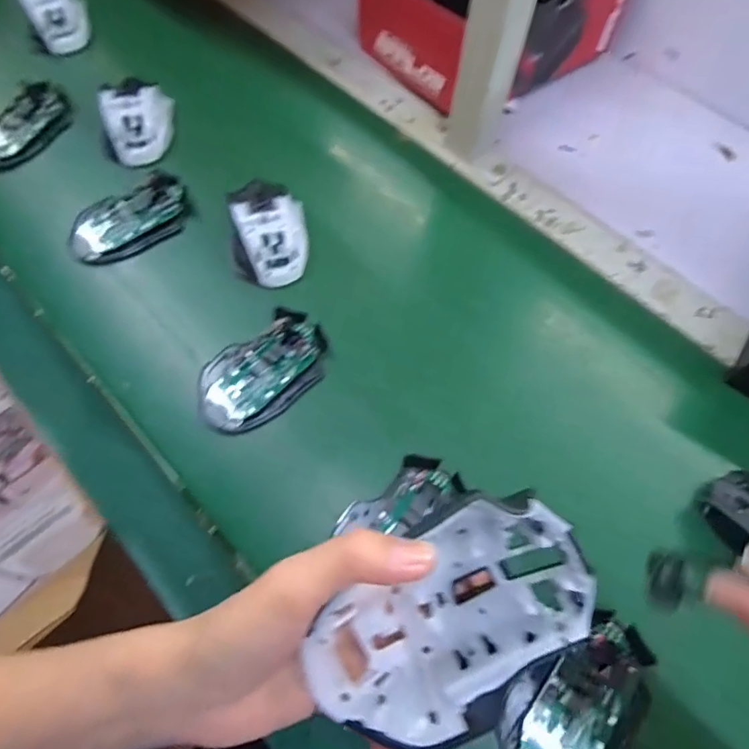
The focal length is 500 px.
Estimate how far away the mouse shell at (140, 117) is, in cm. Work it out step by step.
Edges: (134, 78), (134, 169)
Real size ≈ 9.3 cm
Size in pixels = 169 - 78 = 91 px
Distance from the camera = focal length * real size / size in pixels = 500 * 9.3 / 91 = 51.1 cm
